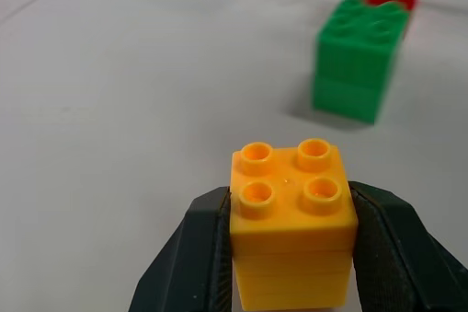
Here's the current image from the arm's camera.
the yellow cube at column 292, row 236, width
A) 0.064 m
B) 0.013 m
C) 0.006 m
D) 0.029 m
D) 0.029 m
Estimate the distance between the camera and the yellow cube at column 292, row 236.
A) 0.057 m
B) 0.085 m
B) 0.085 m
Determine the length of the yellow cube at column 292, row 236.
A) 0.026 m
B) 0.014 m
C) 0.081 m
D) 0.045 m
D) 0.045 m
